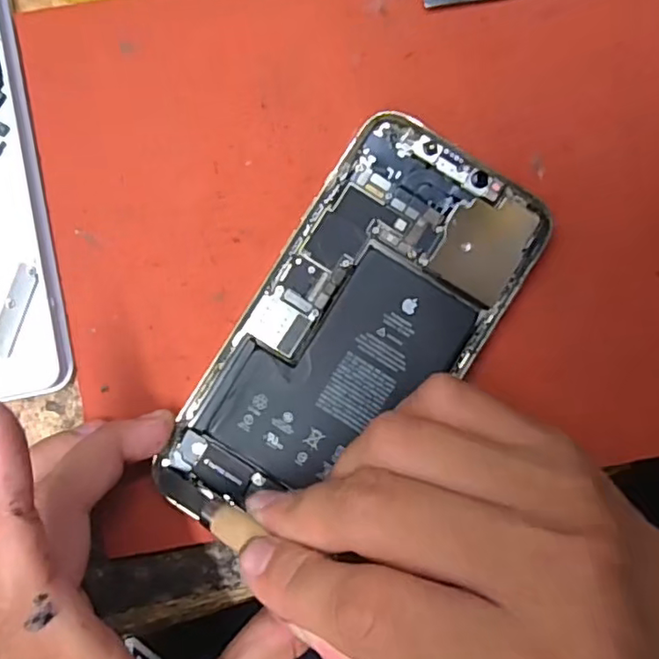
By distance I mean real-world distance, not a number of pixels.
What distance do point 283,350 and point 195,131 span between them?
0.088 metres

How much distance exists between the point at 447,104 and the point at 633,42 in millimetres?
73

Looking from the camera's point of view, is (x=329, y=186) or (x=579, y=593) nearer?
(x=579, y=593)

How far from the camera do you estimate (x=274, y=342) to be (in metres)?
0.216

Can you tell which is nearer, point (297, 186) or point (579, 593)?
point (579, 593)

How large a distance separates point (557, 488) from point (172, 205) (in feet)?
0.510

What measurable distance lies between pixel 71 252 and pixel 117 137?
46 mm

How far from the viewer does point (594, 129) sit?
23.4 centimetres

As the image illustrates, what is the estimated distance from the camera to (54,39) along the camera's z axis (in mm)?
213

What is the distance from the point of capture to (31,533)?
0.143 meters

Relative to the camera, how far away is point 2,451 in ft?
0.460

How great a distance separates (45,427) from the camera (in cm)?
21.8

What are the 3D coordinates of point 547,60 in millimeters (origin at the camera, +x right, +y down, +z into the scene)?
(80, -101, 230)

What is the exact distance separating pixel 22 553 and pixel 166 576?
3.53 inches

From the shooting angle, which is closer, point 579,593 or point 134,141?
point 579,593

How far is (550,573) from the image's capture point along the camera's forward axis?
14.7cm

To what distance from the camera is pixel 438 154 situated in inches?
8.69

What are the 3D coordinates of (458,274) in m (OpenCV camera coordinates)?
(0.048, -0.021, 0.236)

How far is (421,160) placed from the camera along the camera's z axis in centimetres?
22.2

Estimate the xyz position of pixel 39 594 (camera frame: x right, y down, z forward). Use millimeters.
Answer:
(-71, 65, 144)

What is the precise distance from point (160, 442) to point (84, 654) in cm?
6.9
